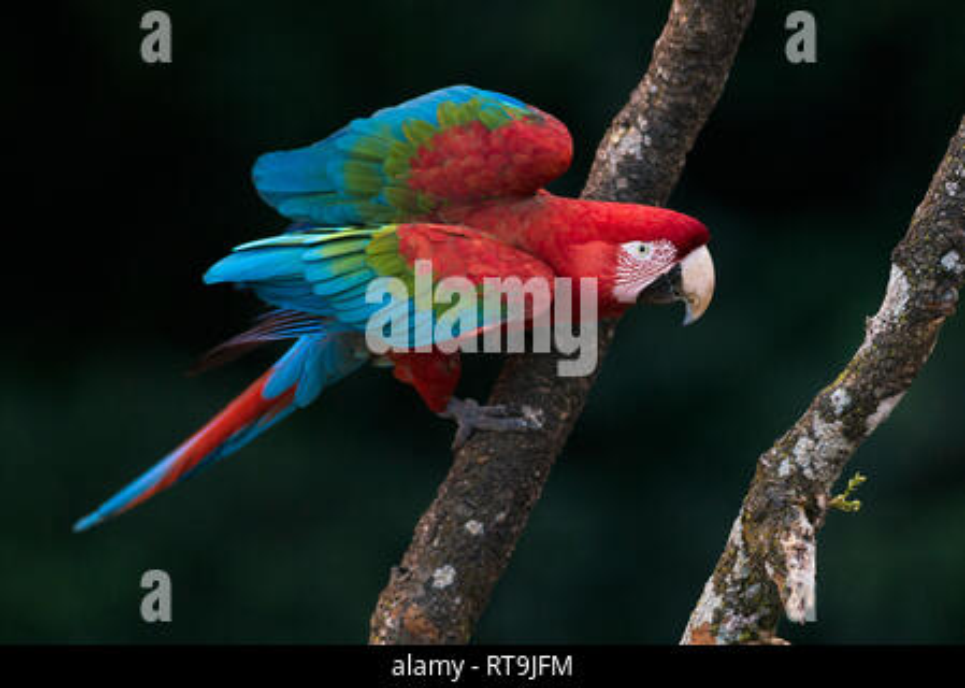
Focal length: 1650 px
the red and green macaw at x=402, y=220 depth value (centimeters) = 174
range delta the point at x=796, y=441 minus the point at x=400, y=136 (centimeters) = -27
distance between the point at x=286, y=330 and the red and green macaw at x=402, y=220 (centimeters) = 17
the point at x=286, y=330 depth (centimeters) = 168
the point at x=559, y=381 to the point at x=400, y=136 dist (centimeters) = 31
